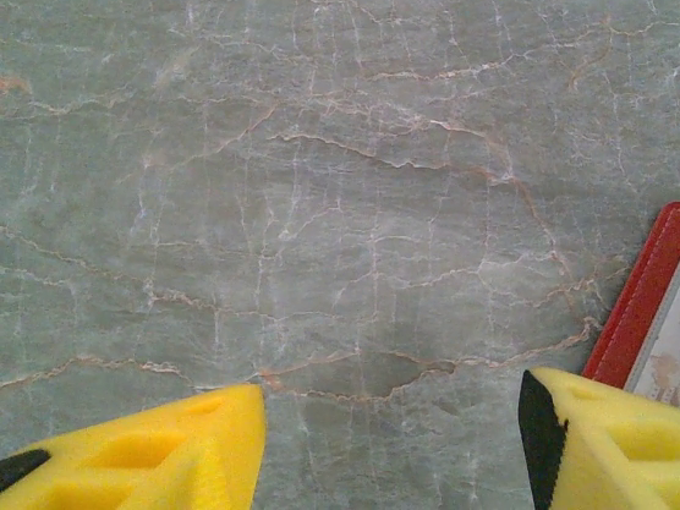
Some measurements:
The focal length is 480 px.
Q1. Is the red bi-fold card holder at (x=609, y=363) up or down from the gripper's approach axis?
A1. down

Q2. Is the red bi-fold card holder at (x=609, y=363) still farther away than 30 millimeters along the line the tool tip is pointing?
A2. yes

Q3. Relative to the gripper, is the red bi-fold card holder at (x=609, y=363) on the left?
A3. no

